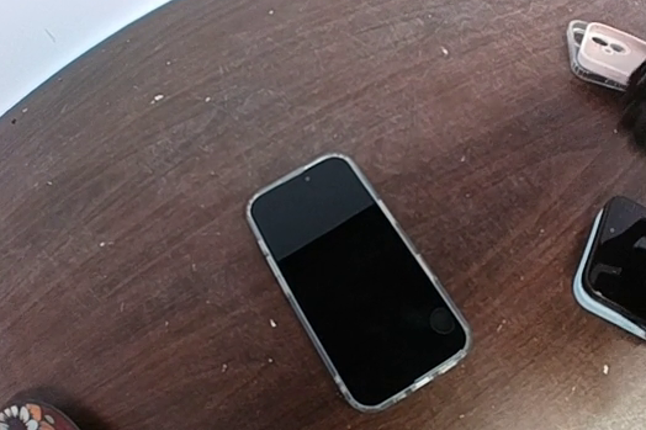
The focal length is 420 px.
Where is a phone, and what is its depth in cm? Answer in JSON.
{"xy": [385, 327], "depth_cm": 21.9}
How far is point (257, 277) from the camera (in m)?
0.245
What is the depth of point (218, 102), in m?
0.307
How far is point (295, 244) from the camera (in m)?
0.240
